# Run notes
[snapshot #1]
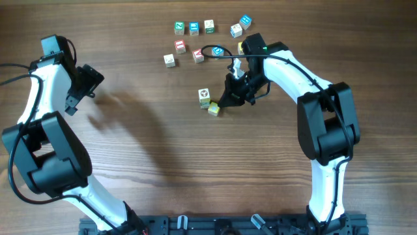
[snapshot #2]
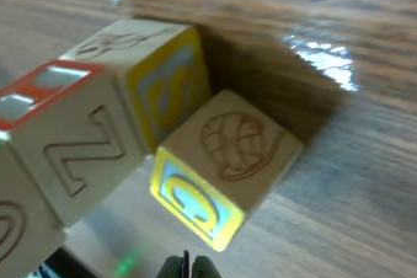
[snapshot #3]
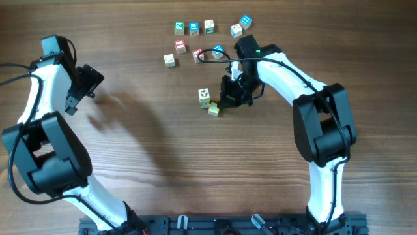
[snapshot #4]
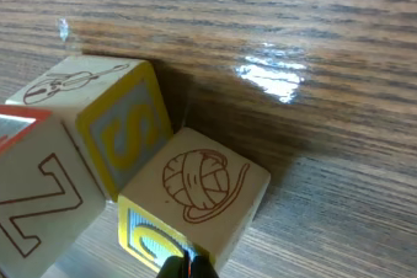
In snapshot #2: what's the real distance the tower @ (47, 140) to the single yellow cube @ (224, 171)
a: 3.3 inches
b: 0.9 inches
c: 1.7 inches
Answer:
c
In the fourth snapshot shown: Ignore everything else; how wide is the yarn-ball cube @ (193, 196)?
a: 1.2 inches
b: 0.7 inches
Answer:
a
